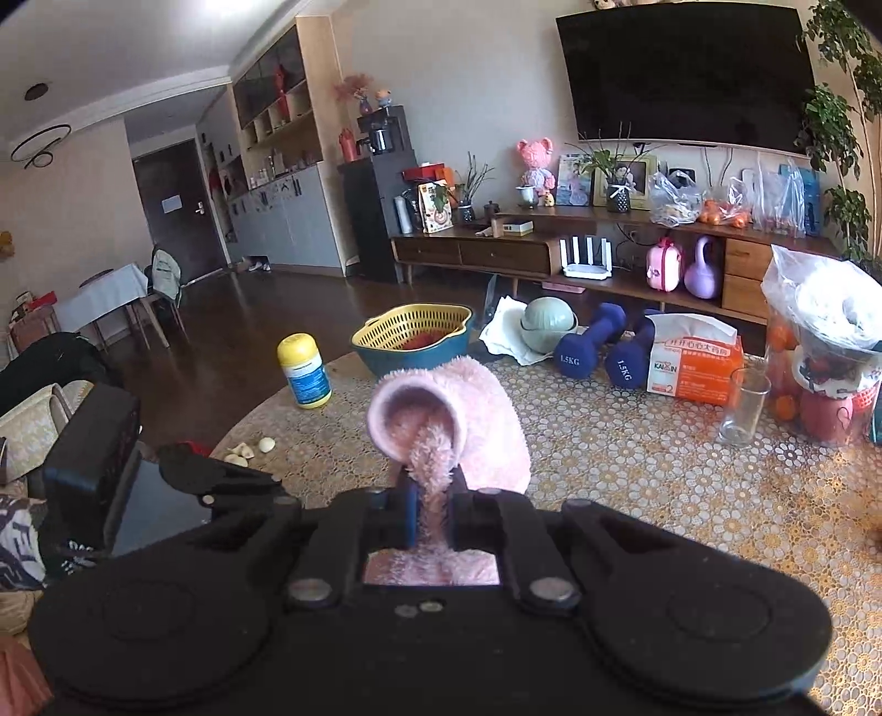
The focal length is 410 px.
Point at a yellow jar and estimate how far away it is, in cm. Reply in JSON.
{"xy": [304, 370], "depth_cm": 59.2}
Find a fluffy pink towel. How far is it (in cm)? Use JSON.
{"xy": [457, 428], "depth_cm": 13.4}
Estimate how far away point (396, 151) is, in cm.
248.3
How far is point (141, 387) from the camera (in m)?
2.26
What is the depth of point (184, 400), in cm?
196.9
